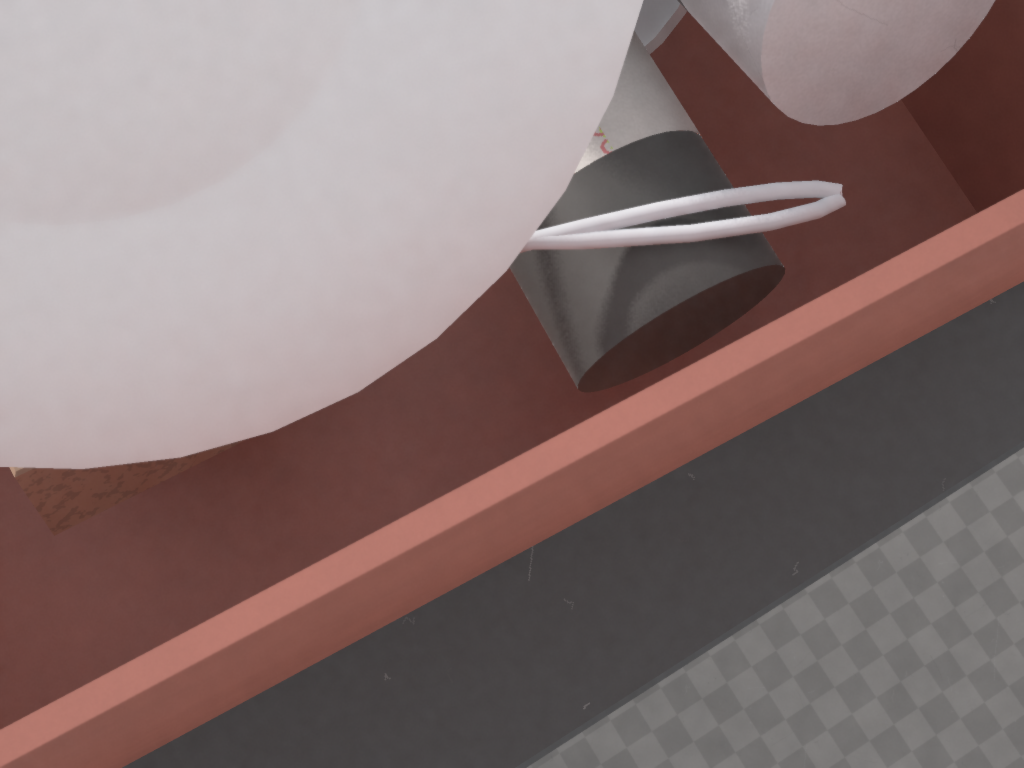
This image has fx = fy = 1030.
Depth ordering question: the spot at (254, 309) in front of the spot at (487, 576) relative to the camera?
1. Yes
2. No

1

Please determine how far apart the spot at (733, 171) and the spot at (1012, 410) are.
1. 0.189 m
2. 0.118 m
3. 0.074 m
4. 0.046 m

2

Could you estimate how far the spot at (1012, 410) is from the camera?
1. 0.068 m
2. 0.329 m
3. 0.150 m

2

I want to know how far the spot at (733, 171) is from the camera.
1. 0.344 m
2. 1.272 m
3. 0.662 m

1

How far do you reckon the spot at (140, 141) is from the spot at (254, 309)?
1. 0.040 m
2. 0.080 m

1

